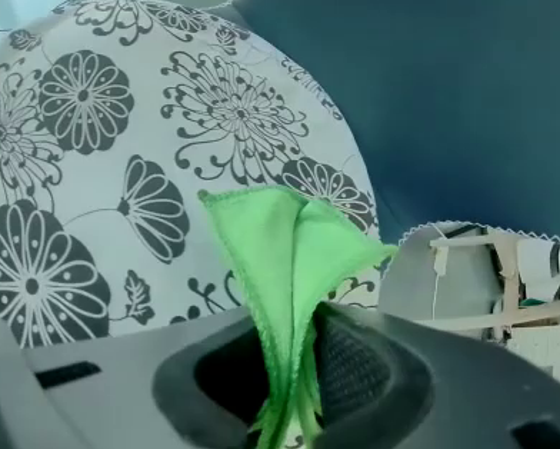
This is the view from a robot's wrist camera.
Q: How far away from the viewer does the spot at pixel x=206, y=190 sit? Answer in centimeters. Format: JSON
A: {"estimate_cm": 14.2}
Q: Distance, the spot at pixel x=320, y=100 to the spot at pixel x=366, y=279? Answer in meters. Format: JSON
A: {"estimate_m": 0.173}
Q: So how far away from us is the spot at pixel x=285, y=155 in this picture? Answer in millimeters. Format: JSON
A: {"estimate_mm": 171}
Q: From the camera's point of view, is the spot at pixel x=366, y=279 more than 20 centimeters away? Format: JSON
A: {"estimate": false}
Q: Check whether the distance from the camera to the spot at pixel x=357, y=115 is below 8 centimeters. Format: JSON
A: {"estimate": false}
